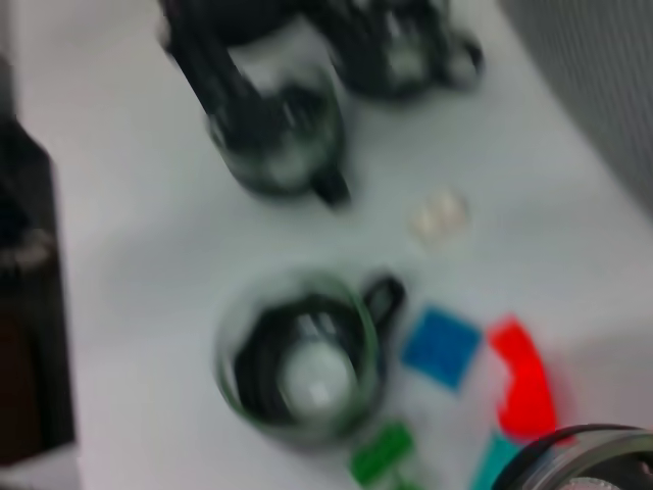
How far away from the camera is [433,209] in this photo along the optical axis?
1.134ft

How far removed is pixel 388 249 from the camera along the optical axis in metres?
0.34

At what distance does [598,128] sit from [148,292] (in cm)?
26.2

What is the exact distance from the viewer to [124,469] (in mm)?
313

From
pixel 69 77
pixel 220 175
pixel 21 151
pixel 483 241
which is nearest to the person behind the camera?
pixel 483 241

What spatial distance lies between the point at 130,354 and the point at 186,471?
0.08 metres

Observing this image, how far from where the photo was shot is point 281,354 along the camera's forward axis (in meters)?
0.32

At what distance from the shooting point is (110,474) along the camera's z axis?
314 millimetres

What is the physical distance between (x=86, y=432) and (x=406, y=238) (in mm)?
200

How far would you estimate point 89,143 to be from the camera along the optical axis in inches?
17.14

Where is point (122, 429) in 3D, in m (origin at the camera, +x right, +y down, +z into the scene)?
(-0.109, 0.094, 0.324)

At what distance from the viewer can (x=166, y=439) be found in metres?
0.32

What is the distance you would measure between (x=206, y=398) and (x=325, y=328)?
2.86 inches

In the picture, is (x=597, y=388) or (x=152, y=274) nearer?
(x=597, y=388)

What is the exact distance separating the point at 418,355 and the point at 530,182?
116 millimetres

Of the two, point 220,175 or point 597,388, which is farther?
point 220,175

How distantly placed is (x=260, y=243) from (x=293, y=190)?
38 millimetres

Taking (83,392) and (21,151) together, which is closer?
(83,392)

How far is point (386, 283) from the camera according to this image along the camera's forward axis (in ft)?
1.06

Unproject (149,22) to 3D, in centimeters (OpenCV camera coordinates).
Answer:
(-14.1, -17.4, 48.1)

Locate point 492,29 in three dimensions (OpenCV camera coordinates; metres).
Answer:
(0.102, -0.140, 0.398)

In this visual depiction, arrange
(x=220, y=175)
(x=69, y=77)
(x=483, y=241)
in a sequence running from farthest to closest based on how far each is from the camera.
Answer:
(x=69, y=77), (x=220, y=175), (x=483, y=241)

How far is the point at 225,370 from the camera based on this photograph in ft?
1.04
